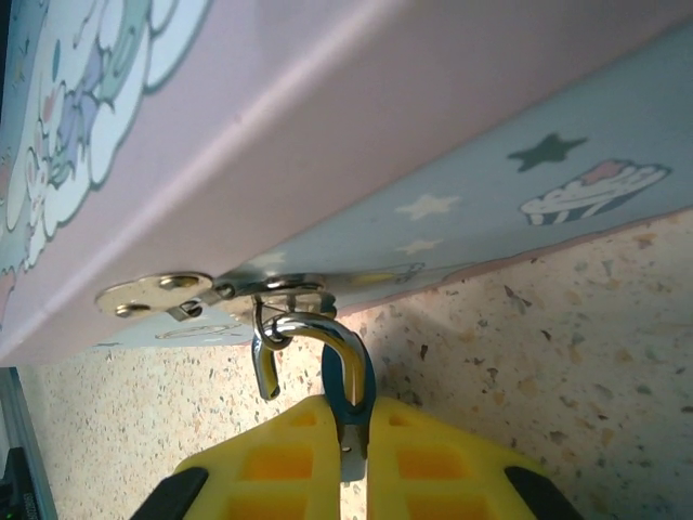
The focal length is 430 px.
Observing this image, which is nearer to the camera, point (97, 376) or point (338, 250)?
point (338, 250)

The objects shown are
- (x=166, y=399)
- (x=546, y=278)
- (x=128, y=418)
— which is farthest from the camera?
(x=128, y=418)

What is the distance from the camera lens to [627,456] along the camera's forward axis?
0.072m

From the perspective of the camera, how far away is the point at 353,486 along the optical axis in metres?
0.113

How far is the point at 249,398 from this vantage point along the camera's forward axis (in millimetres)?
151

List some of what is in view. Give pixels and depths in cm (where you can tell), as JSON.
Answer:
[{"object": "tin", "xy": [455, 130]}, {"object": "padlock", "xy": [349, 374], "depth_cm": 8.7}, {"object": "hasp", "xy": [161, 294]}]

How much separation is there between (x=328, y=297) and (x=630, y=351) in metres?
0.055

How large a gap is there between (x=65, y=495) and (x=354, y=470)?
307 millimetres

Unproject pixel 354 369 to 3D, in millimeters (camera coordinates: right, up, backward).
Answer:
(1, -22, -87)

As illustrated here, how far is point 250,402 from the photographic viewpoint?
0.493 feet

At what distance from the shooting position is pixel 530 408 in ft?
0.275

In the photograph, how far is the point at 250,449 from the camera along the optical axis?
0.232 ft

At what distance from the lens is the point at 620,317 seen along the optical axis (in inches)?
2.93

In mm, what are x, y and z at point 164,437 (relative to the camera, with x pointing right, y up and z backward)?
(-86, -81, -197)

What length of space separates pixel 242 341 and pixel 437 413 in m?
0.075

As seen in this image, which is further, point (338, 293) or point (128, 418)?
point (128, 418)

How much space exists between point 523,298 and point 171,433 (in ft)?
0.563

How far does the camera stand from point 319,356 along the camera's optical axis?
0.127 metres
